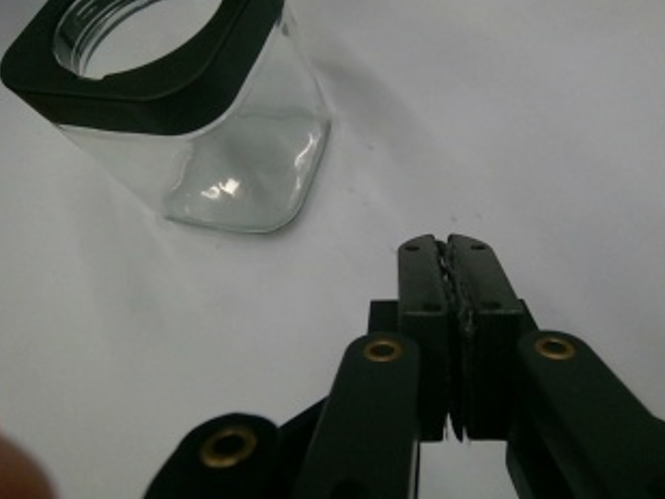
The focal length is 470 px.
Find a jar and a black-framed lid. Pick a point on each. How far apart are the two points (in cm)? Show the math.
Jar: at (201, 123), depth ≈ 14.6 cm
Black-framed lid: at (162, 97), depth ≈ 13.5 cm
Offset across the image ≈ 0.8 cm
Depth offset = 14.6 - 13.5 = 1.1 cm
Distance = √(offset across the image² + depth offset²) = √(0.8² + 1.1²) = 1.4 cm
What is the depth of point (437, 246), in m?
0.108
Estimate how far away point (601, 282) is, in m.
0.174
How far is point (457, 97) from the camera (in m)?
0.223
